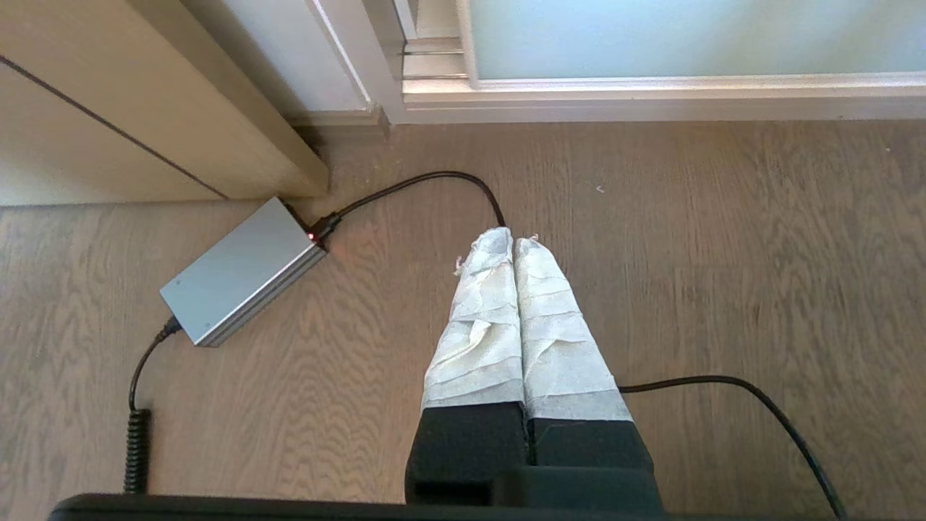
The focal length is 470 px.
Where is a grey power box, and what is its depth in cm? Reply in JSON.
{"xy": [265, 254], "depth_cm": 67.5}
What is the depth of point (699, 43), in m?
0.584
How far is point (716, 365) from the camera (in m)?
0.643
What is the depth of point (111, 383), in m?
0.710
